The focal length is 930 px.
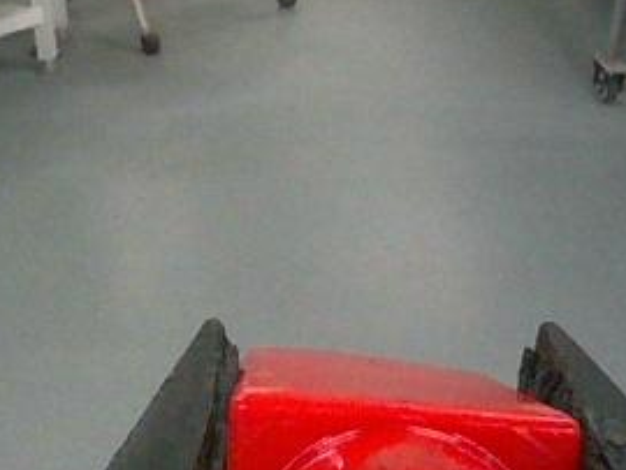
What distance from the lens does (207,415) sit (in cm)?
8.1

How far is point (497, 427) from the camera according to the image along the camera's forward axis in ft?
0.277

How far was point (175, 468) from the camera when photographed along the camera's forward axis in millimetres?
74

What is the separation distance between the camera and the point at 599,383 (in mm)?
90

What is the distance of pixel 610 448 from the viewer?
0.080 meters

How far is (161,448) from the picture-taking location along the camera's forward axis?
77mm

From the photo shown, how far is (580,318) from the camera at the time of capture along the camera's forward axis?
168.1 cm
